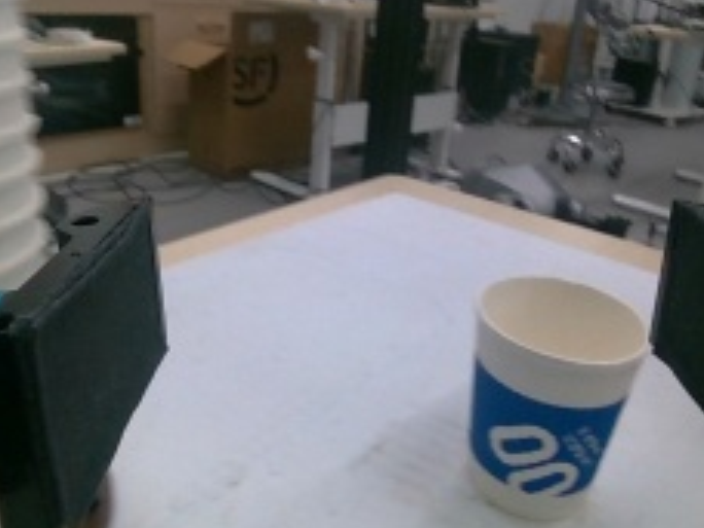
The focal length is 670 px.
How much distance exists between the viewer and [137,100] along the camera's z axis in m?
2.834

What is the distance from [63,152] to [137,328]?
9.328 feet

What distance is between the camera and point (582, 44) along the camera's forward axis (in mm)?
4832

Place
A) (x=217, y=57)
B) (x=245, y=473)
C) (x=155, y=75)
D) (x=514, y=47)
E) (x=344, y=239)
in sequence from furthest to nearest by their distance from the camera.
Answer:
(x=514, y=47), (x=155, y=75), (x=217, y=57), (x=344, y=239), (x=245, y=473)

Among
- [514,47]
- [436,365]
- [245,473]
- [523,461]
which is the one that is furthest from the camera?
[514,47]

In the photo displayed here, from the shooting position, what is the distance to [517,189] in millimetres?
2072

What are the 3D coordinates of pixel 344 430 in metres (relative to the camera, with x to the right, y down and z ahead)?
(-0.004, 0.087, 0.358)

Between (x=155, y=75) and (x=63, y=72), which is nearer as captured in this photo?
(x=63, y=72)

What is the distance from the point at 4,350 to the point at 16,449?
1.1 cm

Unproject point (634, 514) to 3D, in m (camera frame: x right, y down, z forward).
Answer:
(0.132, 0.117, 0.320)

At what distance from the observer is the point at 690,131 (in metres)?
4.495

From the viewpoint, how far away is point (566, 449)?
28.6 centimetres

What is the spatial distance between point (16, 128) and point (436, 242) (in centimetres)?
44.5

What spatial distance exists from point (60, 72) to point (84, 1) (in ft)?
0.954

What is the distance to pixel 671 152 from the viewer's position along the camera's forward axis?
12.684ft

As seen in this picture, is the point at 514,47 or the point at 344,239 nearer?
the point at 344,239

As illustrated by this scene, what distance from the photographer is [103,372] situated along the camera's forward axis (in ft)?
0.280

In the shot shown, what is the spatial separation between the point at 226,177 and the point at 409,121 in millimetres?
1348

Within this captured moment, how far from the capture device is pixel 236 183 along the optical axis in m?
2.694

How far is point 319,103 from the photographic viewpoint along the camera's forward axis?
7.804 ft

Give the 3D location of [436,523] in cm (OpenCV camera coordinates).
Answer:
(3.8, 11.6, 30.6)

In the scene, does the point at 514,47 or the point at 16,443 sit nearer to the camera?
the point at 16,443

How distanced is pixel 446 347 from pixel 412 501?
5.67 inches
